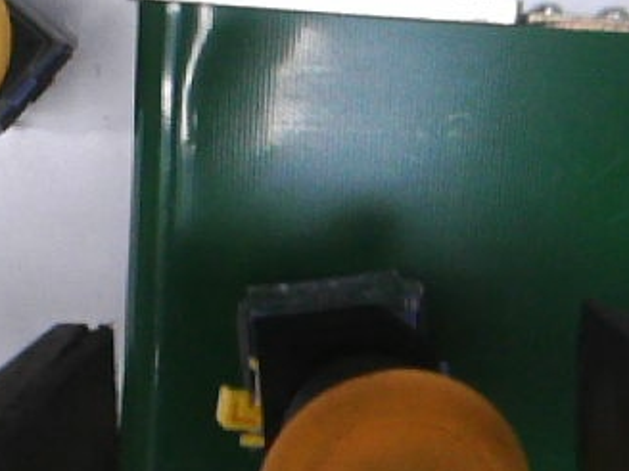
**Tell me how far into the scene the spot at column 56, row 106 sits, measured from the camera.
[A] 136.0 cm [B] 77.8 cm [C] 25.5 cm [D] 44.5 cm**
C

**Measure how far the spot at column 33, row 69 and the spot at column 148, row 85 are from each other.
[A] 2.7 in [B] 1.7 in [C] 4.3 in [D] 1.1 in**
B

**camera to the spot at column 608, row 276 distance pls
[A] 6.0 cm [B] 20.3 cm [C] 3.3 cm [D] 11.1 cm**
B

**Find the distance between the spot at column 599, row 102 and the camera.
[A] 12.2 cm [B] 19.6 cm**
B

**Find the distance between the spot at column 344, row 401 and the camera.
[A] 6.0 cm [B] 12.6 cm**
B

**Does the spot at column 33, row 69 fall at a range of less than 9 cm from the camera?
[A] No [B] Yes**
A

